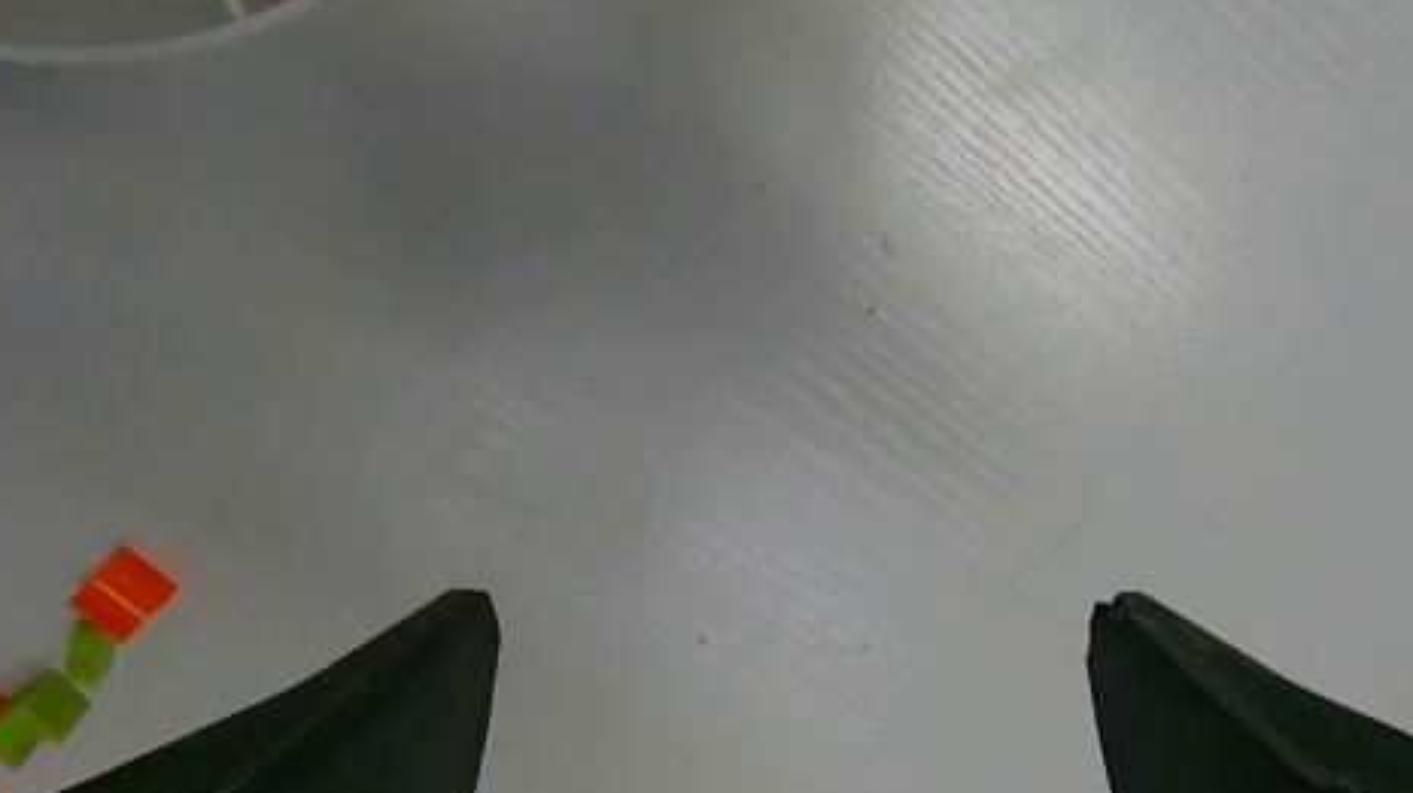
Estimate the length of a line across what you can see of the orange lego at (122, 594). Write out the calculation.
Real size ≈ 1.9 cm
Edges: (94, 623), (152, 565)
Size in the image = √((152 − 94)² + (623 − 565)²) = 82 px
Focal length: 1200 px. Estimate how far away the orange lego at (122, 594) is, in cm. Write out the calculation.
Depth = focal length × real size / size in the image = 1200 × 1.9 / 82 = 27.8 cm
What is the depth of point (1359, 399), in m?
0.28
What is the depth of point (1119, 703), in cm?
13.8
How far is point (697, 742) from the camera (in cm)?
31.2
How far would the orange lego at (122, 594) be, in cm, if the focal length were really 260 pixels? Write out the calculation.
Depth = focal length × real size / size in the image = 260 × 1.9 / 82 = 6.0 cm
